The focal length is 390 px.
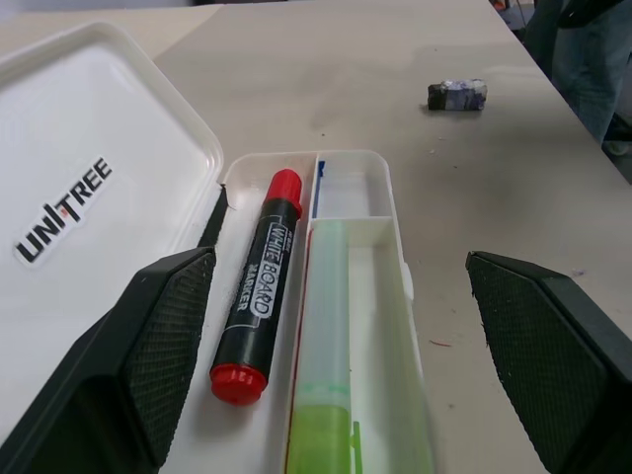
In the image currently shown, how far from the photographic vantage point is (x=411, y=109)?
276mm

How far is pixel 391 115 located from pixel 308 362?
0.204 metres

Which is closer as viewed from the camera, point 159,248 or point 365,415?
point 365,415

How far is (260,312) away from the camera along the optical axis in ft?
0.451

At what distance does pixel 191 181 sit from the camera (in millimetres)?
187

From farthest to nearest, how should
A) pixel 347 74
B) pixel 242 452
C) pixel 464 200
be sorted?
1. pixel 347 74
2. pixel 464 200
3. pixel 242 452

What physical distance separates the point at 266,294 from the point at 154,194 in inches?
2.60

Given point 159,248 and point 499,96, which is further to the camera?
point 499,96

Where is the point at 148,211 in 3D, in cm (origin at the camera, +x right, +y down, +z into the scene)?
(-6.7, -1.1, 15.7)

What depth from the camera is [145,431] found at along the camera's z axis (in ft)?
0.207

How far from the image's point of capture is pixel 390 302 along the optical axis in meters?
0.151

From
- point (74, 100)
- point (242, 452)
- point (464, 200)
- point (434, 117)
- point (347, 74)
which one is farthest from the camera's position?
point (347, 74)

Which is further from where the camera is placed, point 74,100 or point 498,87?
point 498,87

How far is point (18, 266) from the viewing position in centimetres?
10.8

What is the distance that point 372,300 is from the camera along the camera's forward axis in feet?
0.498

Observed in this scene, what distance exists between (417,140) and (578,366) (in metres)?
0.201

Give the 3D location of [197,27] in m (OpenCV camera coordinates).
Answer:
(-0.151, -0.275, 0.501)

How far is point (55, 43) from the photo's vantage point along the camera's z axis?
0.140 m

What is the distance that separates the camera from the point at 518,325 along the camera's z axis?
79mm

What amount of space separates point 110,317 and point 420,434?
0.090 meters

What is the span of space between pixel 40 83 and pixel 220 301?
0.100 m

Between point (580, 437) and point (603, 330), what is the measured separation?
0.018 metres

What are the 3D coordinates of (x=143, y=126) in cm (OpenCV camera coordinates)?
(-7.5, -4.9, 16.9)
